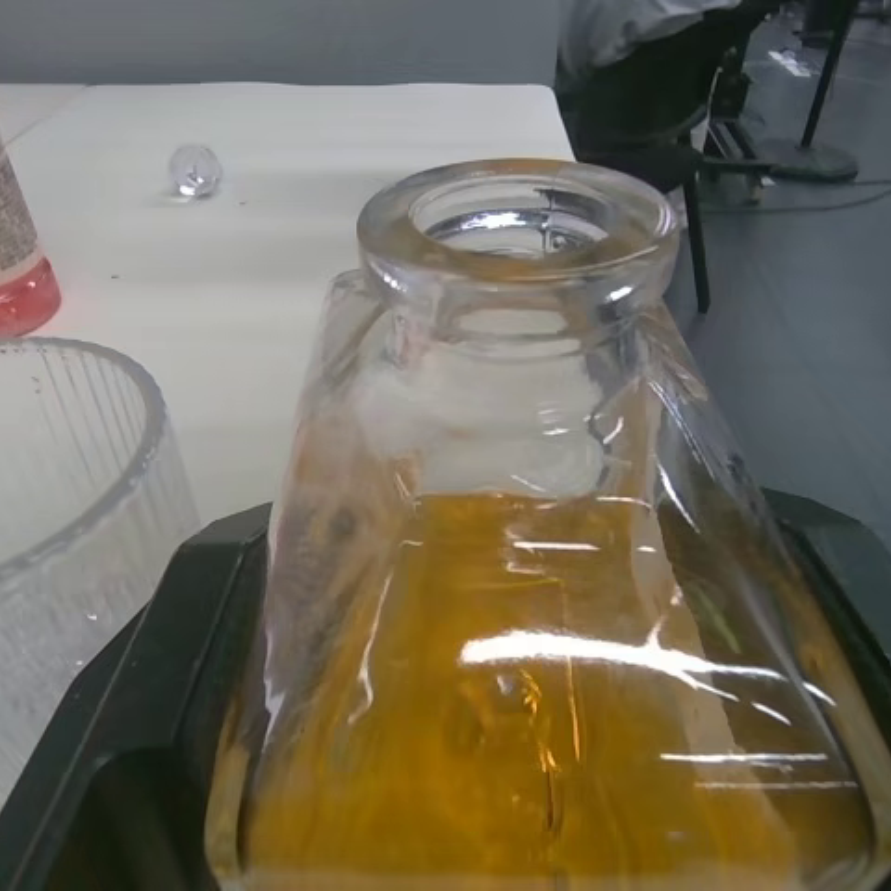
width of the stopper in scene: 3.1 centimeters
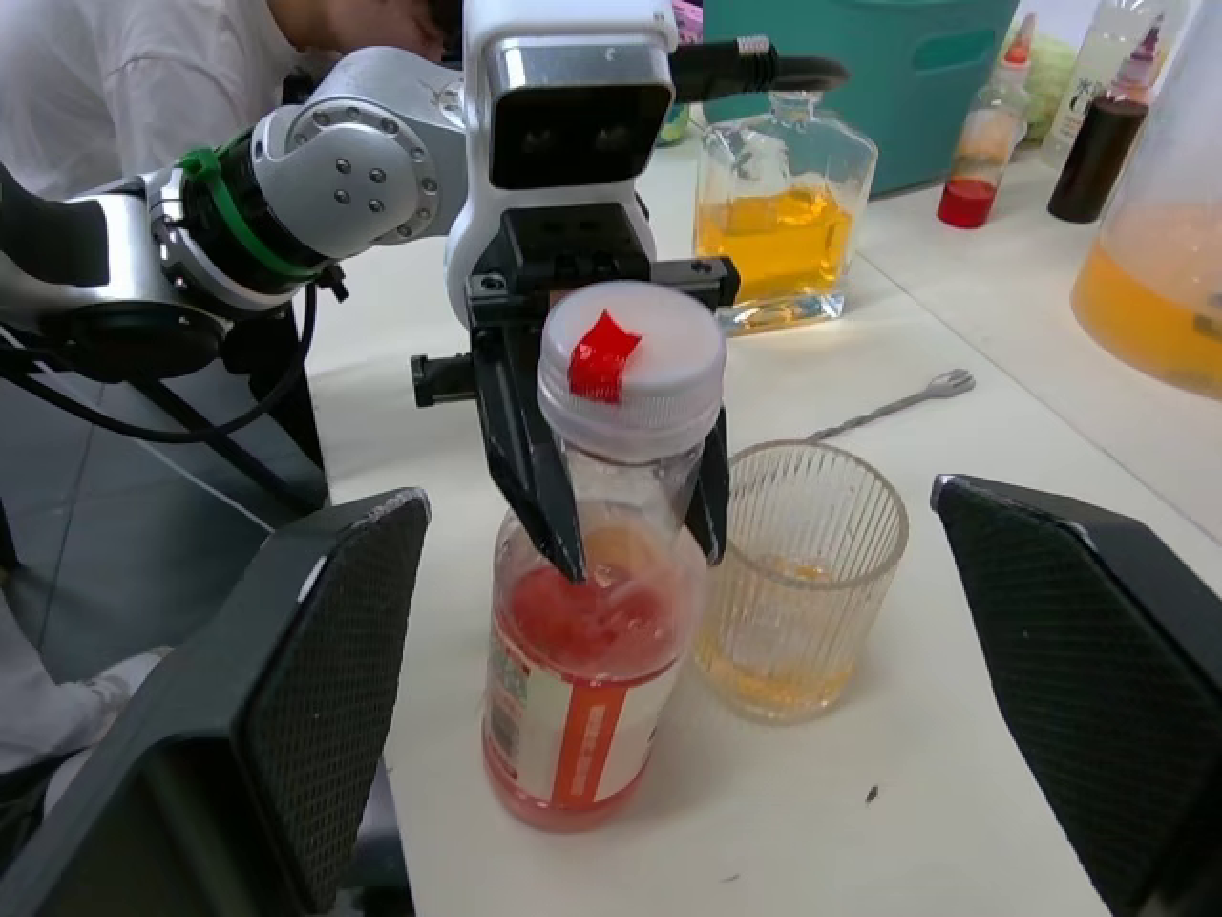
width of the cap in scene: 3.7 centimeters
